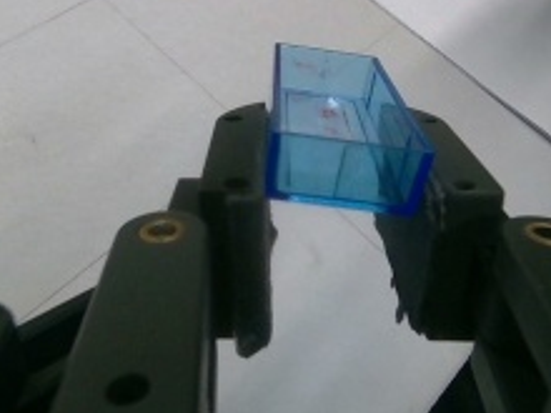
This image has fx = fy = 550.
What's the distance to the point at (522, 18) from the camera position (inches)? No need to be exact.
It's 10 in away.
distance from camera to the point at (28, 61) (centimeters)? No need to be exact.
I'd say 21 cm.
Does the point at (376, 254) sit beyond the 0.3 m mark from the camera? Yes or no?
No.
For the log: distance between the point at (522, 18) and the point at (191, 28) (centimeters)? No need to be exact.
Roughly 16 cm.
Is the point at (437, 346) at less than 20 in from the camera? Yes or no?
Yes.
